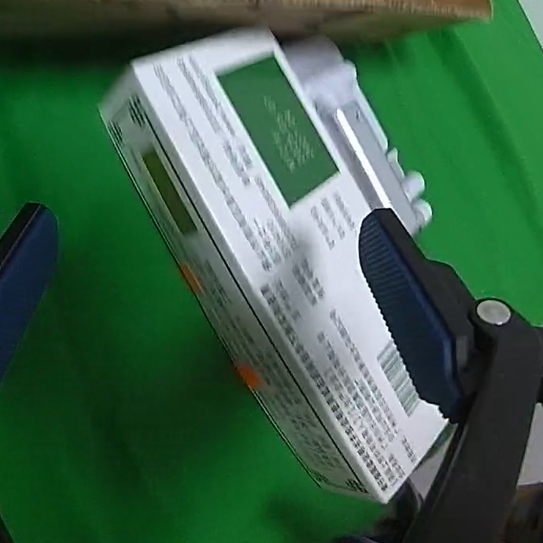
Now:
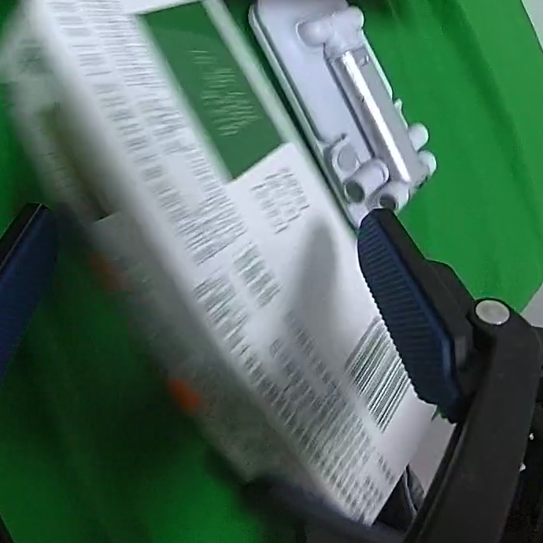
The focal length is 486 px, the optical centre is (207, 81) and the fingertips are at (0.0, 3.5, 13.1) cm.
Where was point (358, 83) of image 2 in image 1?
[350, 139]
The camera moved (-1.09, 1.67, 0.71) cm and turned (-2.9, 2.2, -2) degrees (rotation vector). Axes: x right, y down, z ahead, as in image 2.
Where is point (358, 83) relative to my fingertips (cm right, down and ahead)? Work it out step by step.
Same point in image 1: (350, 139)
Lens distortion: too large to triangulate
Estimated depth ≈ 21.0 cm
Right of the camera ≈ 6.7 cm
Down from the camera ≈ 0.1 cm
Offset = (right, down, depth) - fingertips = (6.7, 0.1, 21.0) - (0.0, 3.5, 13.1) = (6.7, -3.4, 7.9) cm
Is that point where the fingertips would close? no
